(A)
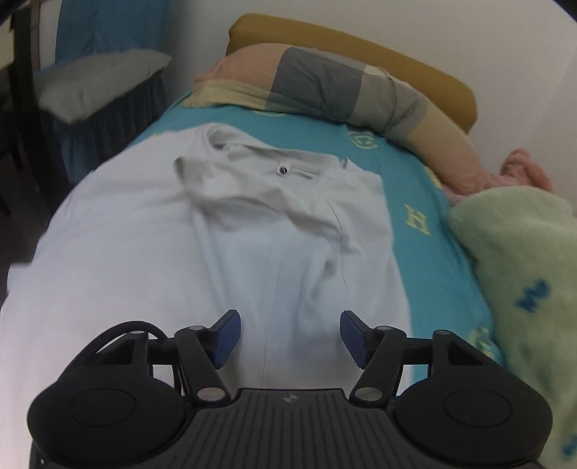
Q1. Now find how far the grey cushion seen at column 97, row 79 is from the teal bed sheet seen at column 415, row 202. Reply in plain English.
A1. I'd say 710 mm.

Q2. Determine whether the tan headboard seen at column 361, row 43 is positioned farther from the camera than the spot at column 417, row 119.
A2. yes

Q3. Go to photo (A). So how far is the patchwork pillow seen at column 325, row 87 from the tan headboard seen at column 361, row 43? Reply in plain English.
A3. They're about 362 mm apart.

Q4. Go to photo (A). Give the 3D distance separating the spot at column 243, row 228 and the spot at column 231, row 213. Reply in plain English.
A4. roughly 16 mm

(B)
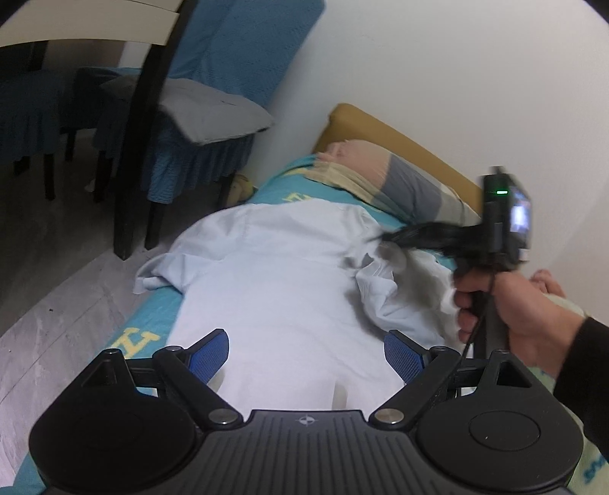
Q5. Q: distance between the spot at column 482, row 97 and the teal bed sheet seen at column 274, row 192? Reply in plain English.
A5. Around 927 mm.

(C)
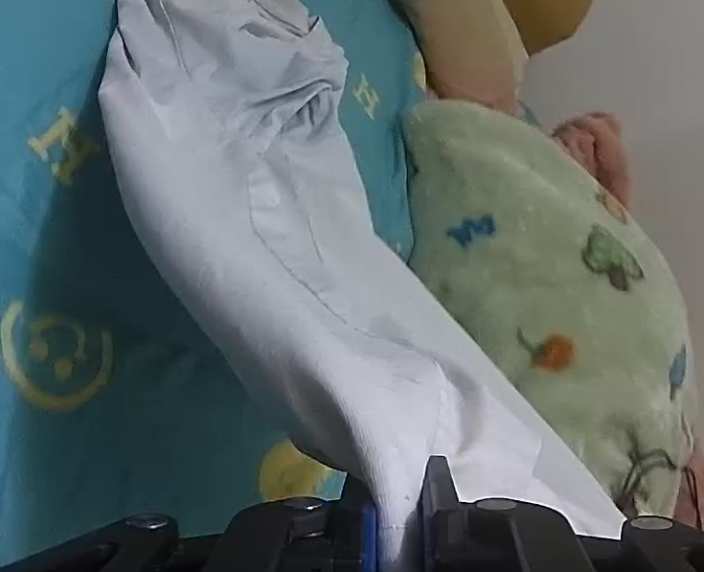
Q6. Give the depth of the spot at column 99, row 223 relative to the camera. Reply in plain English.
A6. Roughly 449 mm.

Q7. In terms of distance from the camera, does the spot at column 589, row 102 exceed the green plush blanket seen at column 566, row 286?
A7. yes

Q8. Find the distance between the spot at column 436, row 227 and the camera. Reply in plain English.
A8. Depth: 754 mm.

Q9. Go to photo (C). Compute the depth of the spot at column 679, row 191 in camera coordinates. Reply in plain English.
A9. Somewhere near 1343 mm.

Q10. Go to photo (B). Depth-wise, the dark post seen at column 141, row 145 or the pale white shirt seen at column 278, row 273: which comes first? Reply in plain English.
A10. The pale white shirt is closer to the camera.

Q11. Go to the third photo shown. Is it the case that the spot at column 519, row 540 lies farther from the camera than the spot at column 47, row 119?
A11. no

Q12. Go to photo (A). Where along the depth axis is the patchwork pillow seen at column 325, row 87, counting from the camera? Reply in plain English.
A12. The patchwork pillow seen at column 325, row 87 sits about 405 mm away.

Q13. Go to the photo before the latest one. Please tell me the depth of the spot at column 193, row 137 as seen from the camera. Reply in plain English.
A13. Around 524 mm.

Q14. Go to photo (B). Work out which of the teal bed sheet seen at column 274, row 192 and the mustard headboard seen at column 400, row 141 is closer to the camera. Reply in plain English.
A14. The teal bed sheet is nearer.

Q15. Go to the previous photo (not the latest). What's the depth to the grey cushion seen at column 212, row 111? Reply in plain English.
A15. 603 mm from the camera.

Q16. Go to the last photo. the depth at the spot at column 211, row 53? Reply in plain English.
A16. I'd estimate 498 mm.

